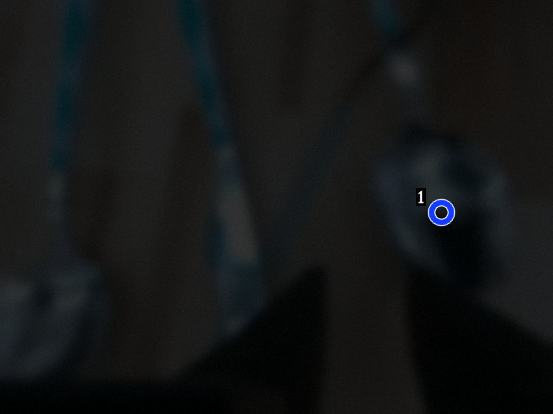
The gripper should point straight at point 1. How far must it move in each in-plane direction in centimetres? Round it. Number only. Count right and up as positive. (2, 1)
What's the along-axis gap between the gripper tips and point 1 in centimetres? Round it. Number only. 3
